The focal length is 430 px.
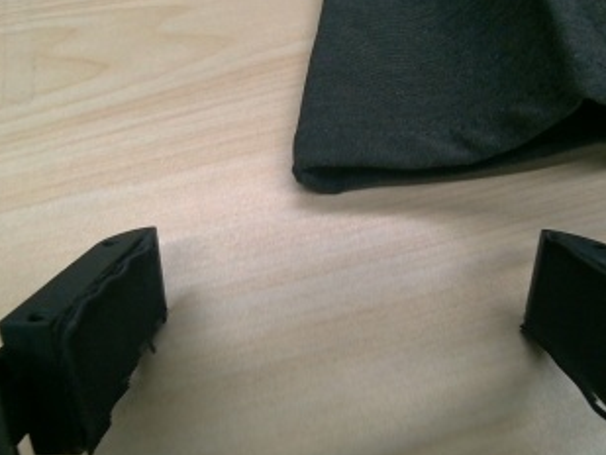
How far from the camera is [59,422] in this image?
6.4 cm

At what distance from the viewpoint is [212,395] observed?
0.104m

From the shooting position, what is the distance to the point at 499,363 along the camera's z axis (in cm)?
10.6

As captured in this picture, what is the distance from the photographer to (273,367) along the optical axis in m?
0.106

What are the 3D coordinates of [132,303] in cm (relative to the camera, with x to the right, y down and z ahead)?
(-3.2, 1.4, 8.1)

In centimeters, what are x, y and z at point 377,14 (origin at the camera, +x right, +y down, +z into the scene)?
(2.8, -8.0, 15.9)

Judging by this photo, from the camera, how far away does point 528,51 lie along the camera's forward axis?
0.138 m

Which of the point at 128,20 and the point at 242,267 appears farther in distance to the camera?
the point at 128,20

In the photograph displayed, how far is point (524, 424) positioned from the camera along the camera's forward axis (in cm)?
9.9

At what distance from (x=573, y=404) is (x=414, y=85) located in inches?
4.12

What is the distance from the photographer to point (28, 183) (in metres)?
0.130

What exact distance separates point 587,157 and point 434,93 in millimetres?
53

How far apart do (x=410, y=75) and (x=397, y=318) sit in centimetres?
8.5

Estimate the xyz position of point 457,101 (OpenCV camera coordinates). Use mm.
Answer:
(51, -42, 140)

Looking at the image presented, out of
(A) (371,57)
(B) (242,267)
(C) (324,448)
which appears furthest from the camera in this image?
(A) (371,57)

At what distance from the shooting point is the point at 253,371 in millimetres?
106

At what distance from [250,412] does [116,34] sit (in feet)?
0.468

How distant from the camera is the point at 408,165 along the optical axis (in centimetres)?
12.7

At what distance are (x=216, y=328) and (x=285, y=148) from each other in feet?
0.201

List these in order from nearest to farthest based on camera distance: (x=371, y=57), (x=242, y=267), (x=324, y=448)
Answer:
(x=324, y=448)
(x=242, y=267)
(x=371, y=57)

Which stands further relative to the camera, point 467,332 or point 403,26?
point 403,26

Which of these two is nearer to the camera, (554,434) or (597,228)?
(554,434)

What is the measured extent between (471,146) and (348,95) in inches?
1.69
